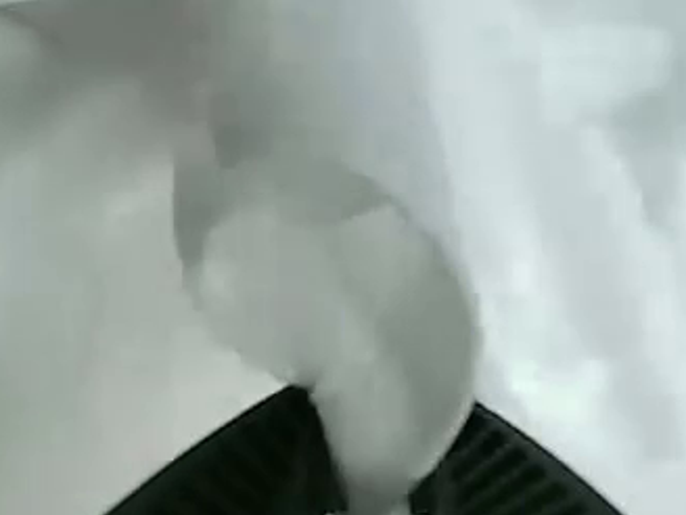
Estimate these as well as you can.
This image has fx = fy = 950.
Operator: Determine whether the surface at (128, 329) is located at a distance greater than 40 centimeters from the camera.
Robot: no
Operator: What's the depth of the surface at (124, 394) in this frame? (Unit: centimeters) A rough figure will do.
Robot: 18 centimeters
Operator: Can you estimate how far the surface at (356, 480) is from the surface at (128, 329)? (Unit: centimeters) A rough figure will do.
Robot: 7 centimeters
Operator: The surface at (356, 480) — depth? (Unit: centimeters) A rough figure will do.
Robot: 13 centimeters
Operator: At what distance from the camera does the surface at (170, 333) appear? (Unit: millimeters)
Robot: 178 millimeters
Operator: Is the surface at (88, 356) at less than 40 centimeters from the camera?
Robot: yes
